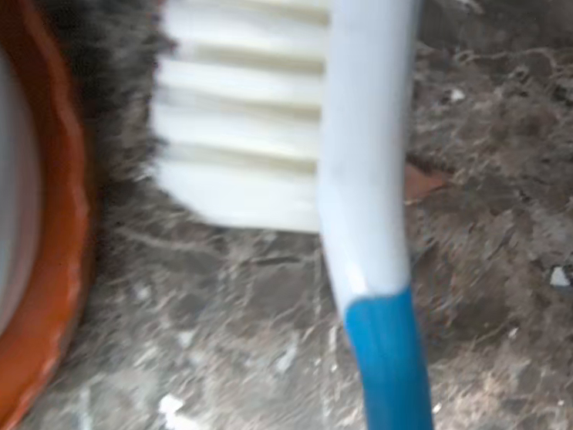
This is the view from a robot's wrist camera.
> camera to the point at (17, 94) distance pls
19.5 cm
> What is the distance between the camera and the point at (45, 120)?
19.7 cm
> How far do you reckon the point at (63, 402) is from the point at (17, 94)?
10.0 cm
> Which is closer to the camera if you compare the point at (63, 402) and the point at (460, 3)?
the point at (460, 3)
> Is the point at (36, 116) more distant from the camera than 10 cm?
yep
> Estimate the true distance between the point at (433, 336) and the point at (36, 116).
14.6 cm
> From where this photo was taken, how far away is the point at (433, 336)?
17.5 cm
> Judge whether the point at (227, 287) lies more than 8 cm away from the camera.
yep
